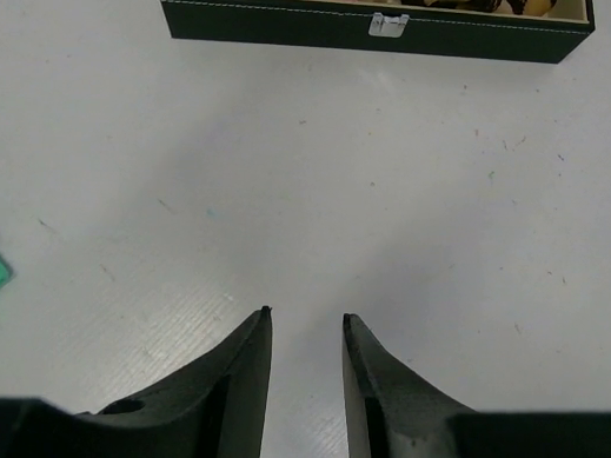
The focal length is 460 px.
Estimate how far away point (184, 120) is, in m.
0.360
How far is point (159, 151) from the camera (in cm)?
35.4
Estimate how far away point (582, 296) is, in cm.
38.4
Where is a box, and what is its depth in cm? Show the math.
Location: (227, 11)
Endpoints: (167, 22), (593, 22)
Span in the image = 593 - 167 = 426 px
Actual span ≈ 33.7 cm
Depth = focal length × actual span / span in the image = 460 × 33.7 / 426 = 36.4 cm
